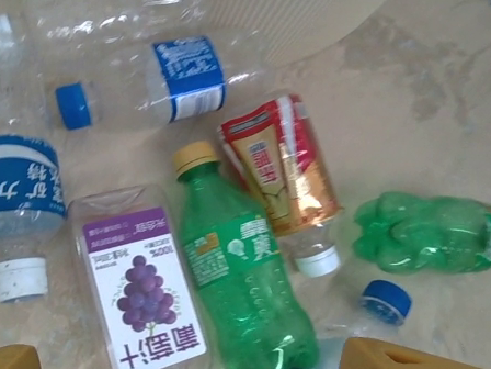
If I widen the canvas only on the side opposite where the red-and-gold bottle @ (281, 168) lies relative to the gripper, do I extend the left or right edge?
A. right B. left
B.
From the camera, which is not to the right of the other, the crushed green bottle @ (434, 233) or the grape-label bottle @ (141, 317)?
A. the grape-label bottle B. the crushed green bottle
A.
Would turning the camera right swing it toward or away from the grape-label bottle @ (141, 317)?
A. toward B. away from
B.
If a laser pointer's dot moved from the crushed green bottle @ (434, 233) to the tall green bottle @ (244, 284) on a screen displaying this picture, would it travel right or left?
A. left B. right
A.
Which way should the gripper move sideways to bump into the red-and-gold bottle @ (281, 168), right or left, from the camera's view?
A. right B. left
A.
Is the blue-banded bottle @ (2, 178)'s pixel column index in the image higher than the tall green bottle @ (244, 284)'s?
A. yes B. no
B.
